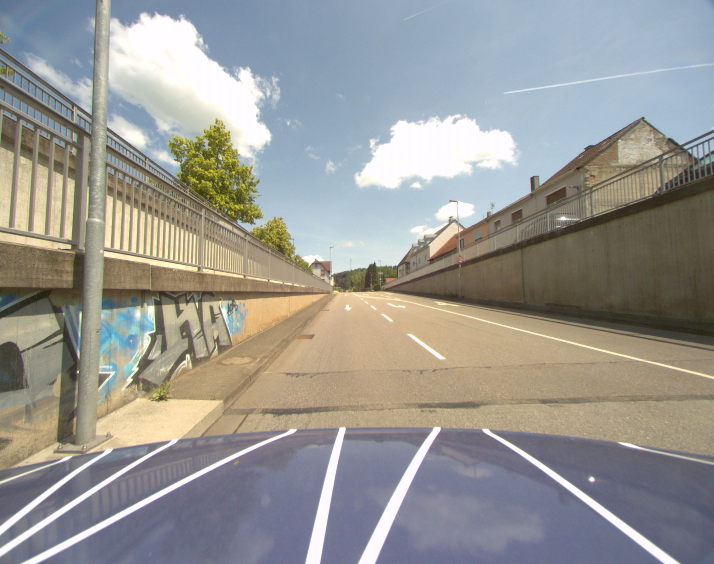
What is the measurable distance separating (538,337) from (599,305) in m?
5.40

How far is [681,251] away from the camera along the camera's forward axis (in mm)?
8794

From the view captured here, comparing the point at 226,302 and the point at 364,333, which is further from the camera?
the point at 364,333

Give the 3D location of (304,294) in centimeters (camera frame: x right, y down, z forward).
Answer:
(-348, 81, 1822)

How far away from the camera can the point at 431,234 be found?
186 feet

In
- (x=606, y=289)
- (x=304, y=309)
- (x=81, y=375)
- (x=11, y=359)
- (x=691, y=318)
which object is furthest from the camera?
(x=304, y=309)

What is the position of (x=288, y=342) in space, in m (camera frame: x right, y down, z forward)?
(-1.99, 1.71, 7.83)

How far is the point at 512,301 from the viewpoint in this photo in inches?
677

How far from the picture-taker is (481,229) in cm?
3609

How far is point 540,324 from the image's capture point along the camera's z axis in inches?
407

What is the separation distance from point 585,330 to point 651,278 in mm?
3038

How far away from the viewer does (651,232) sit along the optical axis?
31.6ft

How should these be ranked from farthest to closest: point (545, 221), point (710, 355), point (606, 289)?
point (545, 221) > point (606, 289) > point (710, 355)

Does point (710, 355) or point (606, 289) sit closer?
point (710, 355)

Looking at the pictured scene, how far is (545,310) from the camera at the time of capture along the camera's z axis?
13.5 m

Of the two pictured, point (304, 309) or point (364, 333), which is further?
point (304, 309)

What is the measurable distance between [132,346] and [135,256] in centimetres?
116

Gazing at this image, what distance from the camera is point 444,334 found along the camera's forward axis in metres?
8.90

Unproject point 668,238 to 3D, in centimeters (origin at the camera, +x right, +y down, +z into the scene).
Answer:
(950, -132, 911)

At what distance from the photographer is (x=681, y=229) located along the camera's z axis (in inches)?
347

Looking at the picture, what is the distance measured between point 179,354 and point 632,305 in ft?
44.8

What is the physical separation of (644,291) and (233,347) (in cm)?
1298

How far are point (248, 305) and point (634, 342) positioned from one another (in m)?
9.81
